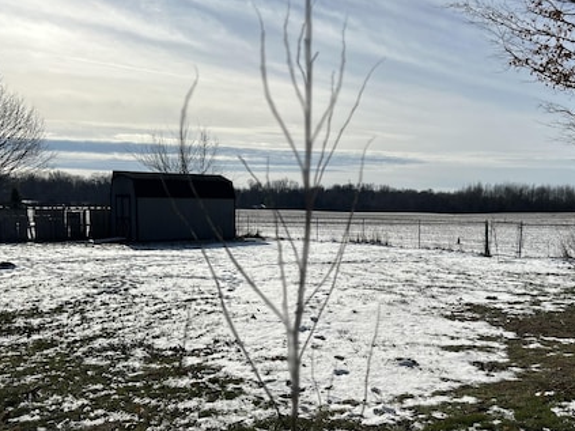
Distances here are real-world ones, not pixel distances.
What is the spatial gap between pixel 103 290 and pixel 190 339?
509 cm

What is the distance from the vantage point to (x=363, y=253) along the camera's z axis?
21.8 meters

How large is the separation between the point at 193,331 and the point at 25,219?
73.4 ft

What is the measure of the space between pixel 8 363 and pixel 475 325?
22.3 ft

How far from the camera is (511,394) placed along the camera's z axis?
5.75m

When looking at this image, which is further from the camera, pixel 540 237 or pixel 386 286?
pixel 540 237

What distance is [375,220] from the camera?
52240 millimetres

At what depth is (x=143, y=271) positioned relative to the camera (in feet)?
52.4

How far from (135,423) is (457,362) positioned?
3962 millimetres

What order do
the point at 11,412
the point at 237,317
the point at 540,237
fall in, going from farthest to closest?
the point at 540,237 → the point at 237,317 → the point at 11,412

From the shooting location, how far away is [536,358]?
7264mm

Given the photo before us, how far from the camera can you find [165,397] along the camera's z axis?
5928mm

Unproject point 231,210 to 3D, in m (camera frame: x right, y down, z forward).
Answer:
(-2.68, -0.23, 28.70)

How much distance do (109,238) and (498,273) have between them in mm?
19336

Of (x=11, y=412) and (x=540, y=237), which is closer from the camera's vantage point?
(x=11, y=412)

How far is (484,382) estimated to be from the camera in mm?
6244

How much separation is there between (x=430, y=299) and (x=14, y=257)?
48.8 feet

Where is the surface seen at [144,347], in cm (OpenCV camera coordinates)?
(-193, 180, 795)

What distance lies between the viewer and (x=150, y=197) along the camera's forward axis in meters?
26.6

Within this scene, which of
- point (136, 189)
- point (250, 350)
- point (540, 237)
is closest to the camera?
point (250, 350)

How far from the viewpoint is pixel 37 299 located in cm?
1179

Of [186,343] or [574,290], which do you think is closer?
[186,343]

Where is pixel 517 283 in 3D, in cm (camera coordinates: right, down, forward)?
(570, 168, 1397)
